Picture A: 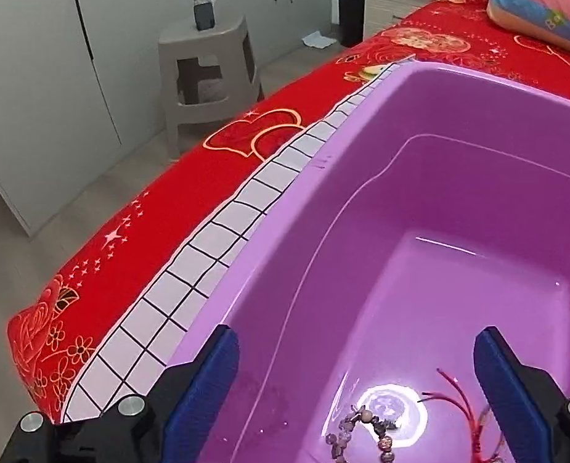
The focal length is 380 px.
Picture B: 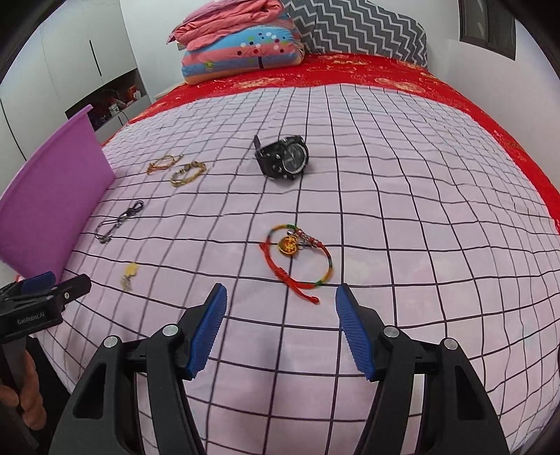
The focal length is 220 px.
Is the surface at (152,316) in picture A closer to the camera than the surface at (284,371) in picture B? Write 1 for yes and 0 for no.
0
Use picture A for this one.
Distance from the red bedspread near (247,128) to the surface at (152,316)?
12.8 inches.
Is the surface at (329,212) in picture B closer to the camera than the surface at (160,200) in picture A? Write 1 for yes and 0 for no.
1
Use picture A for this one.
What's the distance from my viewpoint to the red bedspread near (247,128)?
22.3 inches.
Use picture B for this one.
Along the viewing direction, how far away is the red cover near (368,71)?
29.1 inches.
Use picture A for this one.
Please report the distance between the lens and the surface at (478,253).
14.2 inches.
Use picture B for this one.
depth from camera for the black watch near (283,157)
9.6 inches.
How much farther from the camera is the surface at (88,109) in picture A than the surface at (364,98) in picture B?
30.8 inches.
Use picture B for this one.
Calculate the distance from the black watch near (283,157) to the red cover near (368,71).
37.6 inches.
